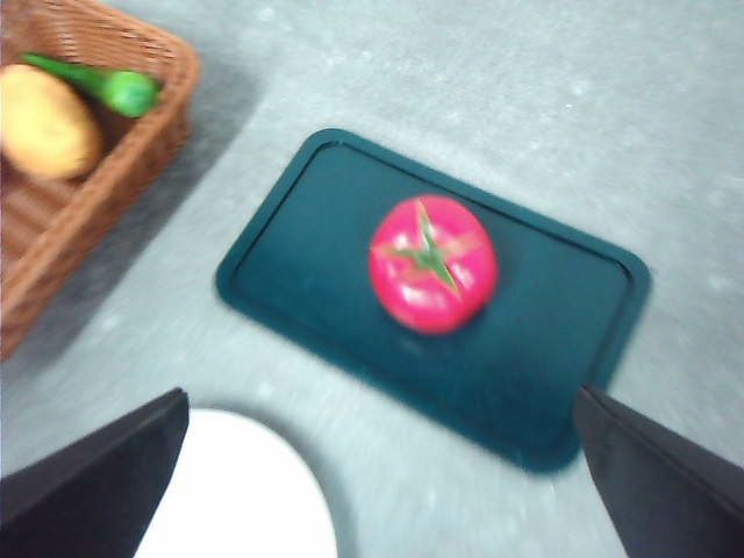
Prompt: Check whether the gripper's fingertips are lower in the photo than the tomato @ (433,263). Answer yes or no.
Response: yes

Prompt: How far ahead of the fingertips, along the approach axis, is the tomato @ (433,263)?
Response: 17.0 cm

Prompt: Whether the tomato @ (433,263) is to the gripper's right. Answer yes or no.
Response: yes

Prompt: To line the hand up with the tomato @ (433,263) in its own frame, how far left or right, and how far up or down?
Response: 2.8 cm right; 2.6 cm down

